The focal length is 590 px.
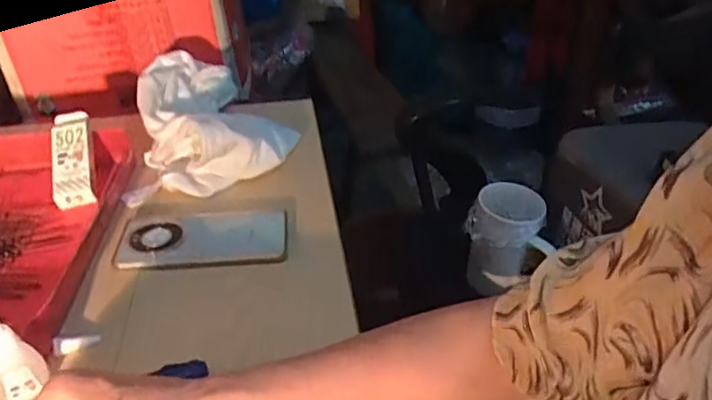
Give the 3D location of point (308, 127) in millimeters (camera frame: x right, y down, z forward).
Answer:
(-62, -93, 757)

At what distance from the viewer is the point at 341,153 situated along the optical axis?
1.57m

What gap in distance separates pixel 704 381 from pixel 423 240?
1188mm

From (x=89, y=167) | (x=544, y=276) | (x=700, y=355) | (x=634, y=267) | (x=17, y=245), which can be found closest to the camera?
(x=700, y=355)

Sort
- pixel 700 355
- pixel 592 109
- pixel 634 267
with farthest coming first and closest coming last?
pixel 592 109, pixel 634 267, pixel 700 355

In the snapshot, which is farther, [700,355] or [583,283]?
[583,283]

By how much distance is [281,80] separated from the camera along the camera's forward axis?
4.470 ft

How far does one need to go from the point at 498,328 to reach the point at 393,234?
1.02 metres

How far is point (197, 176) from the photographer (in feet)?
2.15

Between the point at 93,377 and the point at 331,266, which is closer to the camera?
the point at 93,377

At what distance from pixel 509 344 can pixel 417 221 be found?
1.01 m

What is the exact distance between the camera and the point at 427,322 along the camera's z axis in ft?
1.33

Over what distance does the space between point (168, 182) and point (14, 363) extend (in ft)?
0.86

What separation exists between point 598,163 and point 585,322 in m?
0.61

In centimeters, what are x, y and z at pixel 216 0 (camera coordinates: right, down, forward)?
(-20.4, -29.1, 85.6)

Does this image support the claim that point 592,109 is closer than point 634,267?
No

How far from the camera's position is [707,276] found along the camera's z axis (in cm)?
23.3

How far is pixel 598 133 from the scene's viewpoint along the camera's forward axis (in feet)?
2.68

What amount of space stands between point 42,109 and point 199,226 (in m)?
0.52

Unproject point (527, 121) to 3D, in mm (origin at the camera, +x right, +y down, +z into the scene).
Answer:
(708, -325, 2426)

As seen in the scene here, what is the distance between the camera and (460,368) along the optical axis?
0.38 metres

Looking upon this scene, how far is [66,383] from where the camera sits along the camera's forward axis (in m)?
0.34

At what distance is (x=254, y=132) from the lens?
27.41 inches
